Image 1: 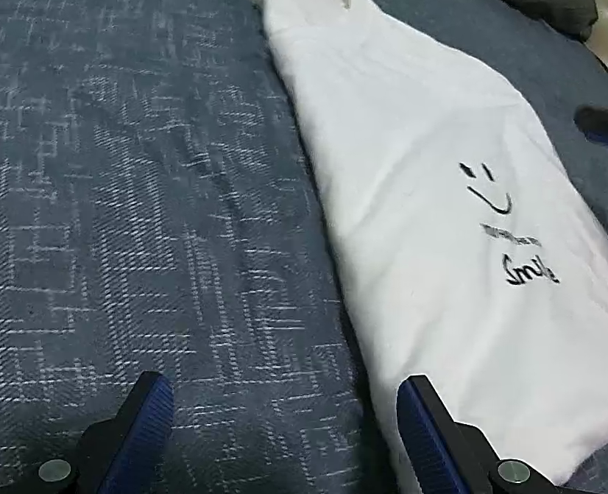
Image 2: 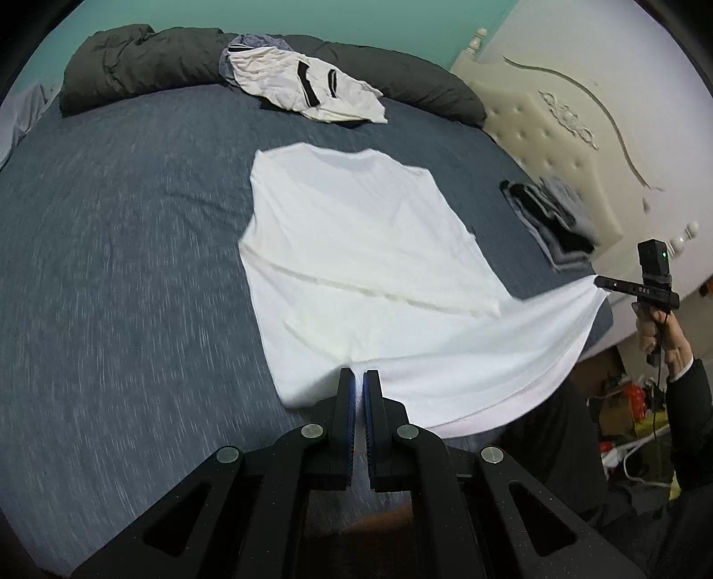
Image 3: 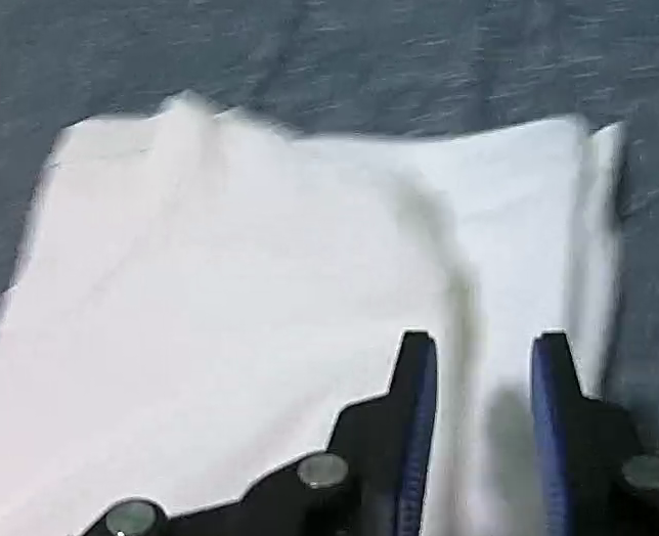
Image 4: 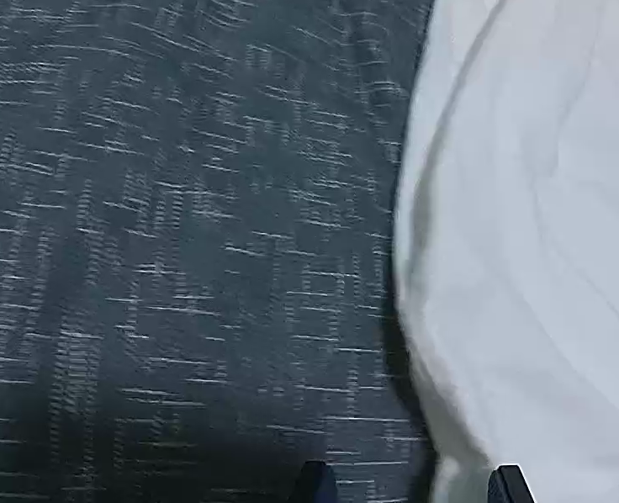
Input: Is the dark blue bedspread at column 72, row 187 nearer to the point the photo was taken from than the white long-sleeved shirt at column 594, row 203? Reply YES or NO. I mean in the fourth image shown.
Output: YES.
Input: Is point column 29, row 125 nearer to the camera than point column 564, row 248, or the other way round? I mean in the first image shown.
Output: Point column 29, row 125.
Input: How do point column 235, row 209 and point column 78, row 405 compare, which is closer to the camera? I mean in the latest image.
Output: Point column 78, row 405.
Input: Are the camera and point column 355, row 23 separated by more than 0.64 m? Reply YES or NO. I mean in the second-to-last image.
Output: NO.
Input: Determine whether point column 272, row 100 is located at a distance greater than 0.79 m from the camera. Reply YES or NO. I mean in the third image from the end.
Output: NO.
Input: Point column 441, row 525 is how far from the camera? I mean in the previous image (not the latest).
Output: 0.146 m.
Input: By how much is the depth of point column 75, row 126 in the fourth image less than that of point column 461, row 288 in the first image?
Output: 0.039 m.
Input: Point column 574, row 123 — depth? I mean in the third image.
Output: 0.194 m.
